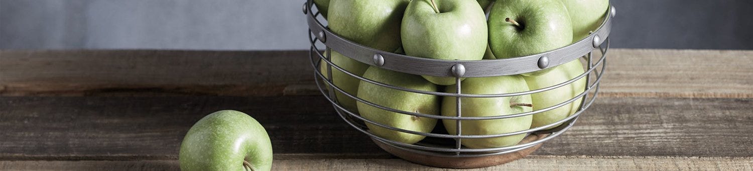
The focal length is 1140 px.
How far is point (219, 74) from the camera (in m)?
1.241
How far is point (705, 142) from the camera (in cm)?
107.0
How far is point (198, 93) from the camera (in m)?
1.203
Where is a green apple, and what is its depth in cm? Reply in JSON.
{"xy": [489, 110], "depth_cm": 95.0}
